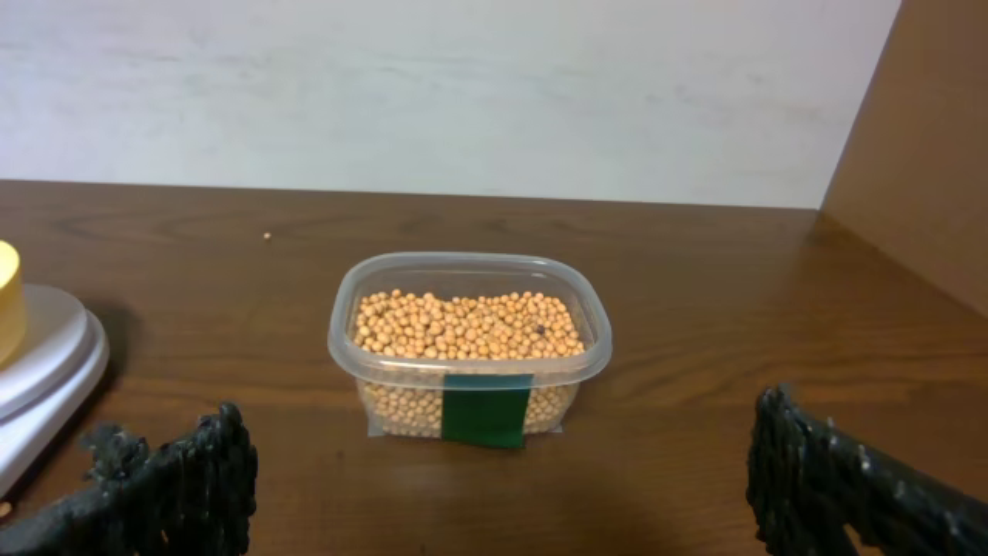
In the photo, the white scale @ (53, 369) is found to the left of the gripper.
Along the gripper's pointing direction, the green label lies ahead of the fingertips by 14 cm.
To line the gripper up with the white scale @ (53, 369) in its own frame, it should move 24 cm left and 9 cm down.
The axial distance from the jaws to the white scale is 15 cm.
